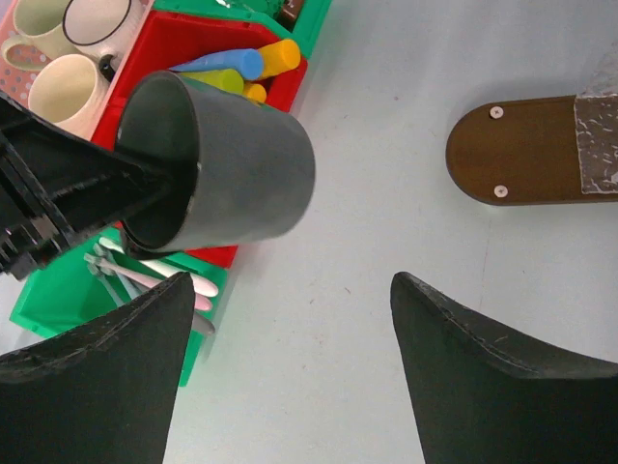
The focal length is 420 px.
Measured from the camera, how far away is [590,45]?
0.420m

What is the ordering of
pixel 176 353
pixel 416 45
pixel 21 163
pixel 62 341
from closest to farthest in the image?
pixel 62 341 → pixel 176 353 → pixel 21 163 → pixel 416 45

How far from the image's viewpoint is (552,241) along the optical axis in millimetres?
383

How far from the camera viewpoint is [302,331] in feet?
1.344

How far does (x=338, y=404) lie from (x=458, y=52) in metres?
0.381

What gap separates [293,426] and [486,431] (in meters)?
0.346

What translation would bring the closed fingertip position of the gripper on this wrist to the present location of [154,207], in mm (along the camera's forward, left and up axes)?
(93, 85, 32)

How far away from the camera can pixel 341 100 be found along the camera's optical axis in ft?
1.523

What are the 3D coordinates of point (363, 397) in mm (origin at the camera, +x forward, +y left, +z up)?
(383, -50, -153)

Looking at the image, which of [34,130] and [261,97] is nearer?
[34,130]

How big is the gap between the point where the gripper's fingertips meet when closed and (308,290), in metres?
0.273

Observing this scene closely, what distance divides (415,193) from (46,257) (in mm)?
330

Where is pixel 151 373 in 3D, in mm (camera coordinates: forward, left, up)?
(104, 40, -36)

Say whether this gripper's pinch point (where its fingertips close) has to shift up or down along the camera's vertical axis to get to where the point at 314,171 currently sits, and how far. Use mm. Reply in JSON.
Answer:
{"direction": "up", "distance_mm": 53}

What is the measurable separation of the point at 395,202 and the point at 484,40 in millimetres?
201

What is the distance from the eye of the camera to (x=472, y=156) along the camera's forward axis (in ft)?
1.279

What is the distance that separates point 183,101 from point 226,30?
246 mm

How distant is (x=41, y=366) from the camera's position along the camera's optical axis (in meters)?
0.066

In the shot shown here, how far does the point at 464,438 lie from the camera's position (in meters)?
0.089

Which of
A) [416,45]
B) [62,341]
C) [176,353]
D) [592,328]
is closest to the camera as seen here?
[62,341]

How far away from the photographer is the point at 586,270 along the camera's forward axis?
14.61 inches

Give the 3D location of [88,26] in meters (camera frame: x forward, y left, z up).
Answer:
(0.457, 0.250, 0.232)

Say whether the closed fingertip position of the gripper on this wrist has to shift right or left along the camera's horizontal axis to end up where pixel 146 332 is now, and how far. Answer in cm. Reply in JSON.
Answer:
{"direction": "left", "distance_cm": 3.4}

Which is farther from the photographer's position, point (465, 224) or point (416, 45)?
point (416, 45)

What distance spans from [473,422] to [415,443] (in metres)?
0.323

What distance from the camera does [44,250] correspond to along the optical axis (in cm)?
18.4
